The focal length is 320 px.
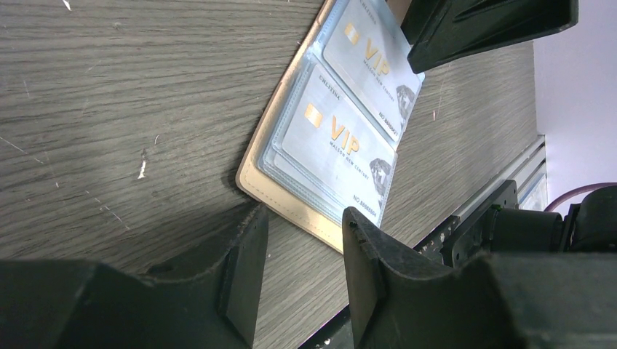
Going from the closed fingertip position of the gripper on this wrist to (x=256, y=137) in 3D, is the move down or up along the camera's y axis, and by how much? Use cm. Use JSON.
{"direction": "up", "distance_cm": 3.5}

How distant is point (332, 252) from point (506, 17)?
163mm

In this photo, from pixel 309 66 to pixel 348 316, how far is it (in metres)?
0.153

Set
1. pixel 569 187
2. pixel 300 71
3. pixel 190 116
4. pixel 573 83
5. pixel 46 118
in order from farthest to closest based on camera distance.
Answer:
1. pixel 569 187
2. pixel 573 83
3. pixel 300 71
4. pixel 190 116
5. pixel 46 118

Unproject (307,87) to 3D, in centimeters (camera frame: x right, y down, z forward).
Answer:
(0.0, -4.4, 15.6)

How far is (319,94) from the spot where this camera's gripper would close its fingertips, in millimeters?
62

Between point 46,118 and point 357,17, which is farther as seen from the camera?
point 357,17

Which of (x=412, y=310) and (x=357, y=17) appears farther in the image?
(x=357, y=17)

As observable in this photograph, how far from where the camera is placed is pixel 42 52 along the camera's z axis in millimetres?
96

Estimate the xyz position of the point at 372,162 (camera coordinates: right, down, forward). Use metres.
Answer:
(0.039, -0.009, 0.191)

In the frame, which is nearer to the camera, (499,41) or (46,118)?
(46,118)

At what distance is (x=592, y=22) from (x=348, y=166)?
512 millimetres

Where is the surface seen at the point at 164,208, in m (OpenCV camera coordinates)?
(-0.056, 0.012, 0.122)

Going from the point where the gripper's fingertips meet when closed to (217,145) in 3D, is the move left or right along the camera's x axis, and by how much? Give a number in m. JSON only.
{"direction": "left", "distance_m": 0.037}

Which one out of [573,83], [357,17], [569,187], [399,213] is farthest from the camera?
[569,187]

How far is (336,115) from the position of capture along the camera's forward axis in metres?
0.170

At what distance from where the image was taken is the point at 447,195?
11.40 inches

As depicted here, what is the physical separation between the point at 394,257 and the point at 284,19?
0.130m

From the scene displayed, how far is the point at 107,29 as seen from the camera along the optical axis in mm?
107

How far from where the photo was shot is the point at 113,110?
0.109 meters

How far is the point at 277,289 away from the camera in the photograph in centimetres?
16.0

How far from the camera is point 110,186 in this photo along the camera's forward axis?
109 millimetres

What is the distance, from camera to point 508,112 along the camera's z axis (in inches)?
15.98

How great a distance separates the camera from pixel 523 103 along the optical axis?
0.454 meters

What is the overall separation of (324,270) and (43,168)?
13.8 cm

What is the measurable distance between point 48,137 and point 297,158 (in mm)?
91

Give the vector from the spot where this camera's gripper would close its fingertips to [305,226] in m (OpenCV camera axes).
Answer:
(0.001, 0.008, 0.011)
